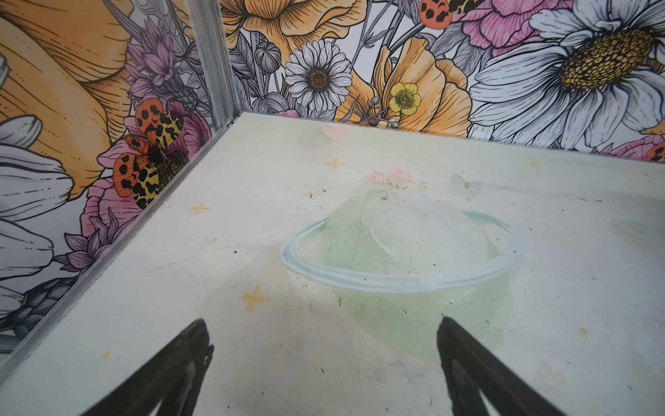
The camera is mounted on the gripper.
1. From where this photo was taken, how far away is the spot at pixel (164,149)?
36.1 cm.
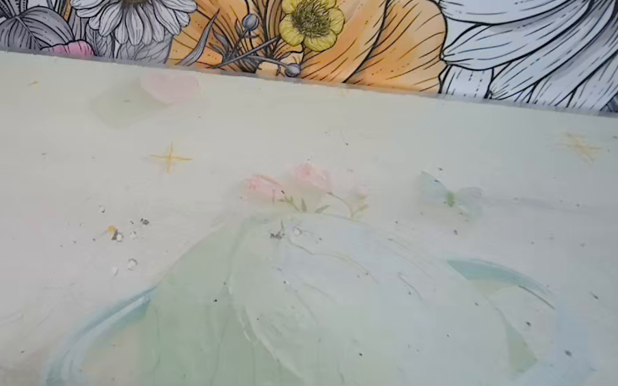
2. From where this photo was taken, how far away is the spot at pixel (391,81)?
48.8 cm.
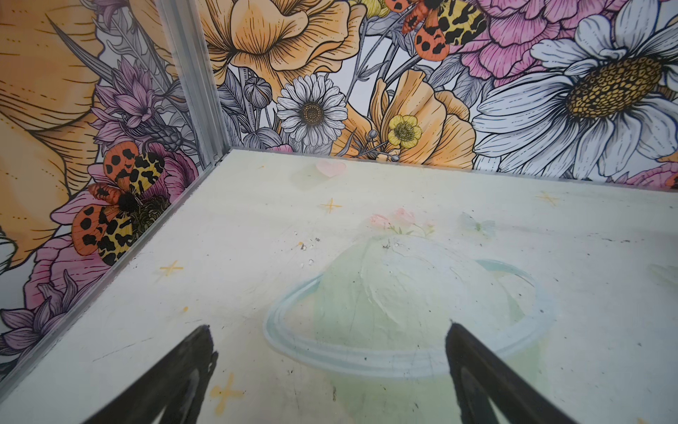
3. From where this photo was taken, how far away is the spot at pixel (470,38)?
33.3 cm.
